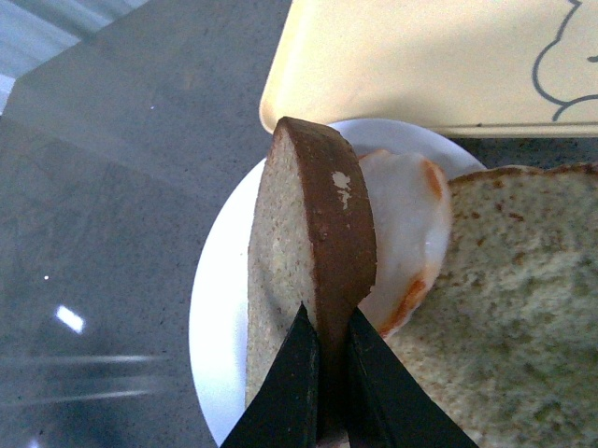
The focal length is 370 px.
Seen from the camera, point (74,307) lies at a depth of 17 inches.
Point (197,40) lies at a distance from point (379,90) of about 11 inches.
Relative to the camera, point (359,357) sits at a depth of 3 inches.
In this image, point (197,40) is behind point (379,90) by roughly 7 inches.
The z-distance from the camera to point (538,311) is 4 inches.
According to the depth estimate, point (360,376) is 3 inches from the camera.
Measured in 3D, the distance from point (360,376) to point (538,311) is 3 inches.
